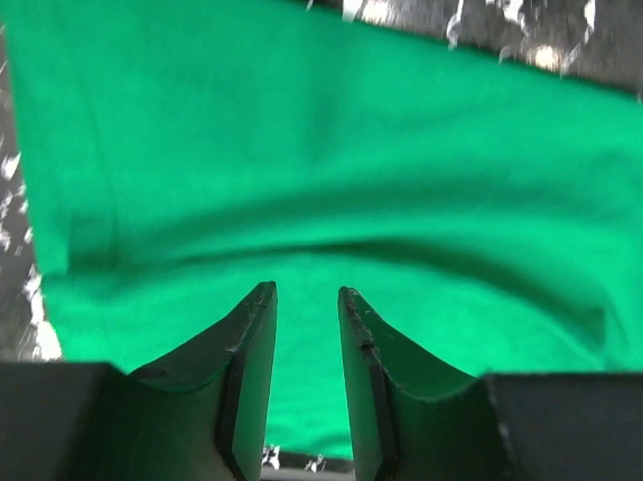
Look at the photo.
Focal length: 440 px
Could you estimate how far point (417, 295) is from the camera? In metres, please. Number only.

0.252

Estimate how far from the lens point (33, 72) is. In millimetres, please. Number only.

161

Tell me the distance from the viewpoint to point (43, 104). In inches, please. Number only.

6.7

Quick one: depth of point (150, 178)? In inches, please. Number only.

7.7

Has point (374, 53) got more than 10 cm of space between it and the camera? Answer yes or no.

Yes.

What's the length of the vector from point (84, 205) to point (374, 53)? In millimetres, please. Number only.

145

